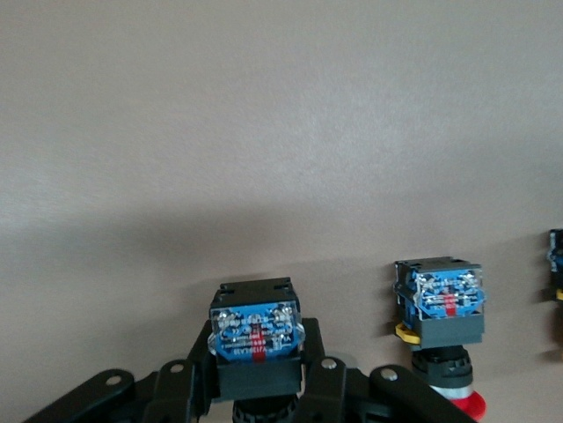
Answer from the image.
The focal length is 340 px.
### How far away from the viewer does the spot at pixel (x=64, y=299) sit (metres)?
0.180 m

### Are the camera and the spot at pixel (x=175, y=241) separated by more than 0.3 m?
nope

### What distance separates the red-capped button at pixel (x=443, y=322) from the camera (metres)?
0.162 m

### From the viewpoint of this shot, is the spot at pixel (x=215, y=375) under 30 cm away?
yep

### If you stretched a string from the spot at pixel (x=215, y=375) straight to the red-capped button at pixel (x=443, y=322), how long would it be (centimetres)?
10.8 cm

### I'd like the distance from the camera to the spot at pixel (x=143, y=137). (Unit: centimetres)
17.6 cm

